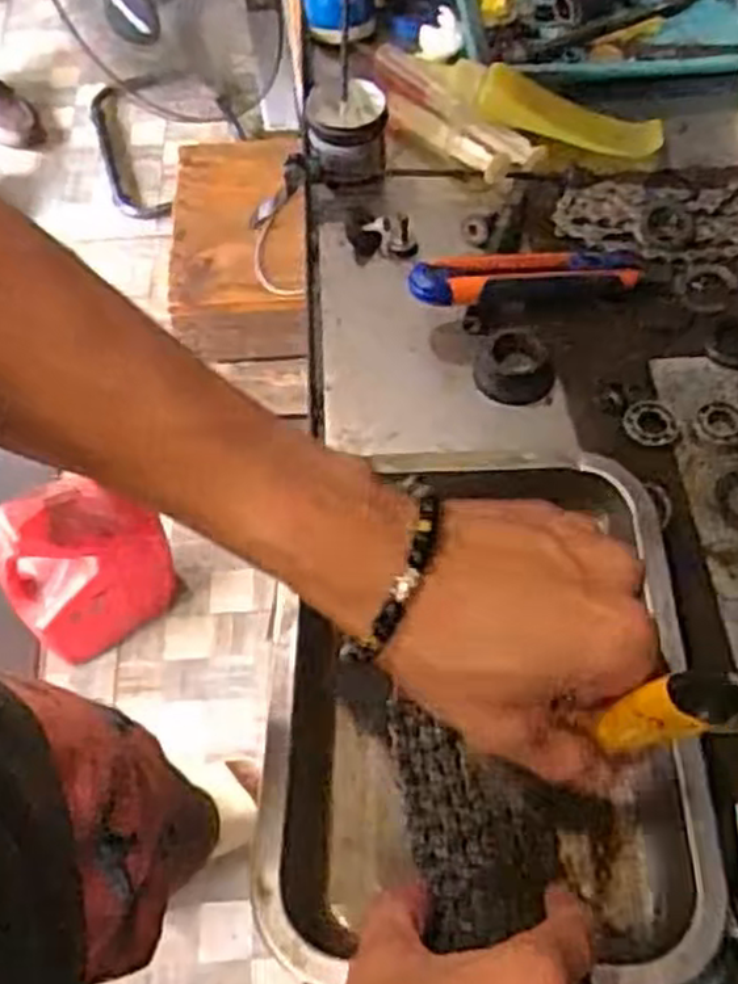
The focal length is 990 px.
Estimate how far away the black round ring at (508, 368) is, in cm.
59.0
